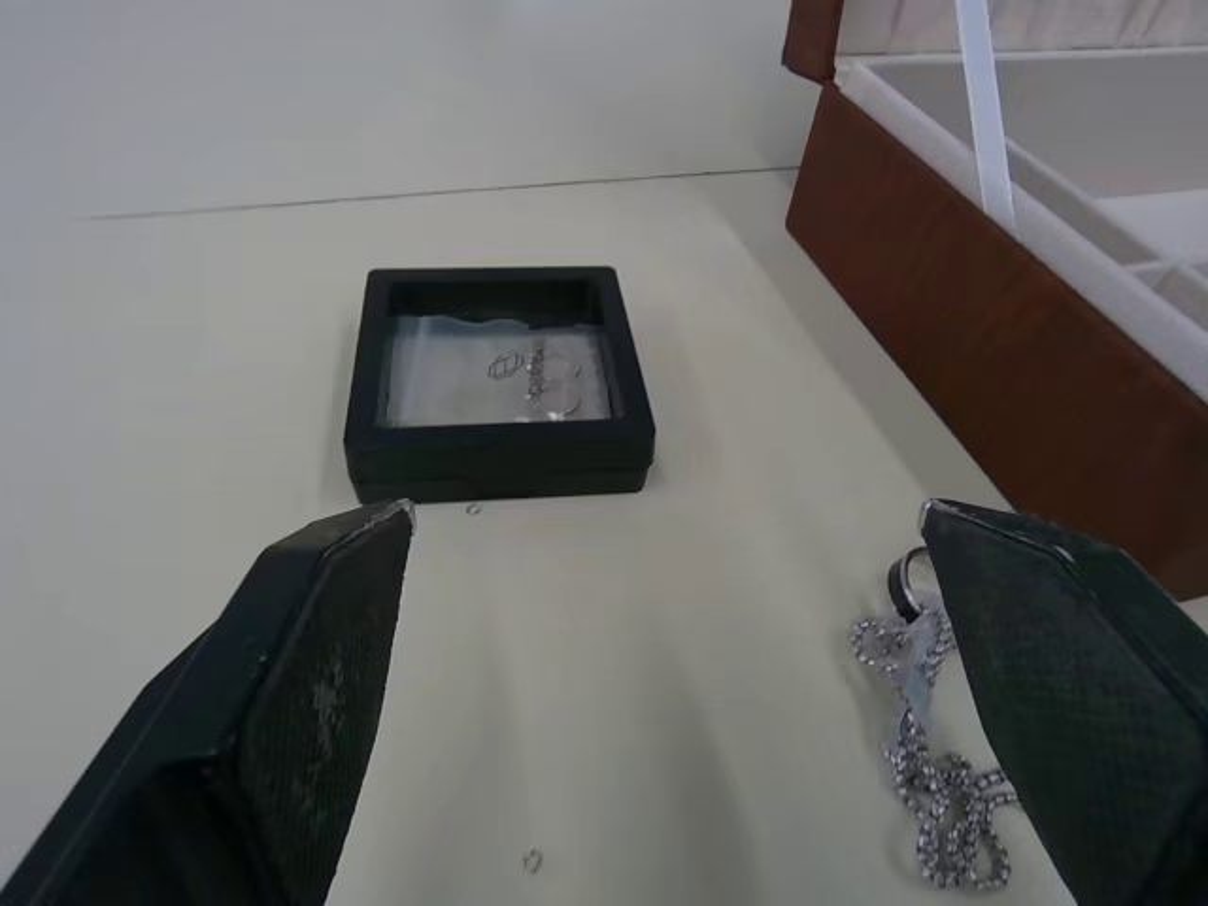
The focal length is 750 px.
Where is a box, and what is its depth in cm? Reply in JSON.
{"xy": [497, 378], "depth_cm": 19.5}
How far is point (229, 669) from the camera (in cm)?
6.0
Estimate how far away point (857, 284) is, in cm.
23.0
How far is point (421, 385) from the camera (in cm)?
19.2
